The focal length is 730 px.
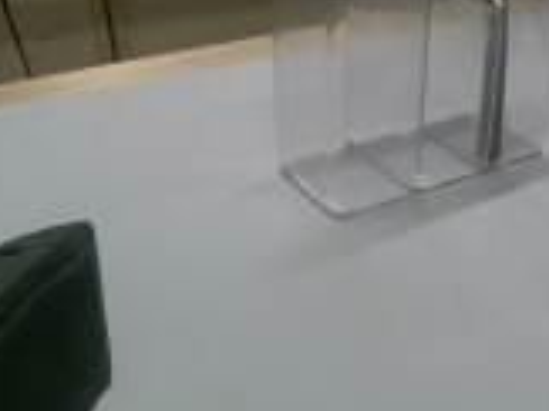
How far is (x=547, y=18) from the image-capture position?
31.7 centimetres

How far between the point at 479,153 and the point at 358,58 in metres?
0.092

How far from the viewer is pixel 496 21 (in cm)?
30.4

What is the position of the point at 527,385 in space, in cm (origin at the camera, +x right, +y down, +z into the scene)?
(8.3, 5.9, 23.0)

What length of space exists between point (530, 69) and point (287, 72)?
0.113 m

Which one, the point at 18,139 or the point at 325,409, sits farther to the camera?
the point at 18,139

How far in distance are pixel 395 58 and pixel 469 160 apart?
0.075m

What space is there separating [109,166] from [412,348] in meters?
0.190

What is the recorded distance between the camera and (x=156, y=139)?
0.394 metres

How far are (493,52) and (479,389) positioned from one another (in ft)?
0.504

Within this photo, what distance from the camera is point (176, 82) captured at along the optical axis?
0.458m

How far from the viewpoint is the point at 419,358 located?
0.804 ft

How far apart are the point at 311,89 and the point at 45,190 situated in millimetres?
136

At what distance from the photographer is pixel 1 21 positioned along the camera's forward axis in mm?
1428

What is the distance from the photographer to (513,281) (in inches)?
10.89

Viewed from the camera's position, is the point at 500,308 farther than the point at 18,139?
No

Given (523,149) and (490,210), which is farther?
(523,149)

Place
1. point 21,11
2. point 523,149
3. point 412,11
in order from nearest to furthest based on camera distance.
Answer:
1. point 412,11
2. point 523,149
3. point 21,11

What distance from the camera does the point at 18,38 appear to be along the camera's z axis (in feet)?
4.775

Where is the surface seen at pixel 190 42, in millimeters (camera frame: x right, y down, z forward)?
(-178, -360, 1646)

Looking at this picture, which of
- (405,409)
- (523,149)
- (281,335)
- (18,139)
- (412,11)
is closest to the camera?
(405,409)

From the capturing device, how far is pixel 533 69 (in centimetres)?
32.9

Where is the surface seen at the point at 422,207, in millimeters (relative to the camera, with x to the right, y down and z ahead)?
(68, 1, 326)
